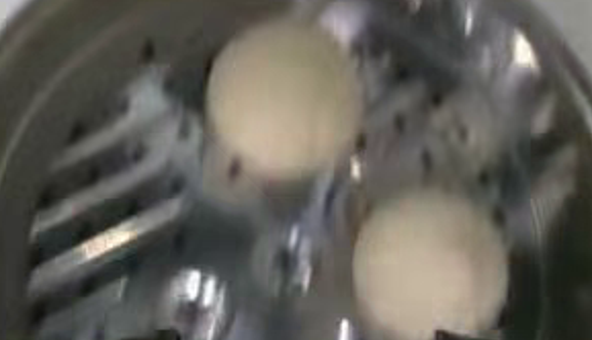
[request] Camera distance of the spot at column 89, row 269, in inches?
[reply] 12.3
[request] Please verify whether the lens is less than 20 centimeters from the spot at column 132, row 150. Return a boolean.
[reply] False
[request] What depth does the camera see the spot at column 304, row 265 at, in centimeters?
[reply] 33.2
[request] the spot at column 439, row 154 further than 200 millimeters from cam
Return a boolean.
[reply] True
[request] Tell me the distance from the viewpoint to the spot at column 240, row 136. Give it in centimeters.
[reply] 31.2
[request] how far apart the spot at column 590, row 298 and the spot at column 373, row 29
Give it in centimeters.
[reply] 16.4
